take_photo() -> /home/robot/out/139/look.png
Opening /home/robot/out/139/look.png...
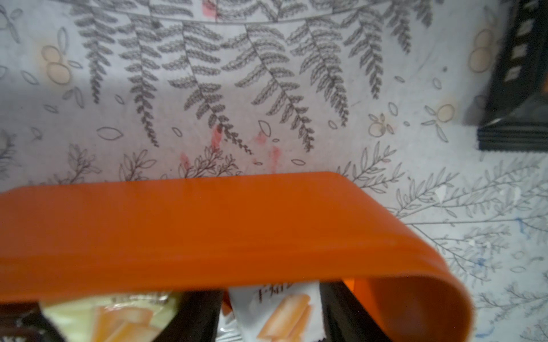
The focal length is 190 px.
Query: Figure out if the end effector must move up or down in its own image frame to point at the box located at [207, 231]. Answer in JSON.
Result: {"answer": "up"}
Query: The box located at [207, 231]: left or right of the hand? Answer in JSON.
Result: {"answer": "left"}
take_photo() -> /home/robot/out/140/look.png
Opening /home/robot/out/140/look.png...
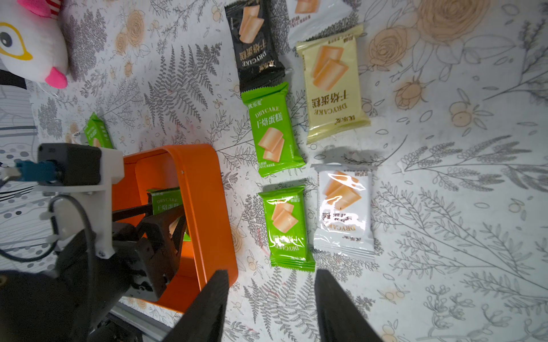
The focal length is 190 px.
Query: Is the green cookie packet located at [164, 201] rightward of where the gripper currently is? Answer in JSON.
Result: {"answer": false}
